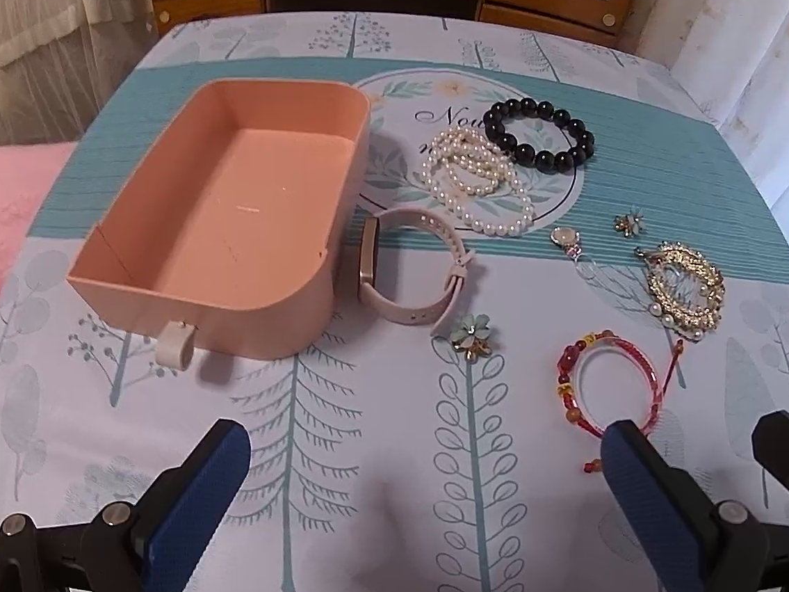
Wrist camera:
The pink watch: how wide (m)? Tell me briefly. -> 0.056 m or so.
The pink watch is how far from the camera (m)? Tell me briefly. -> That's 0.218 m.
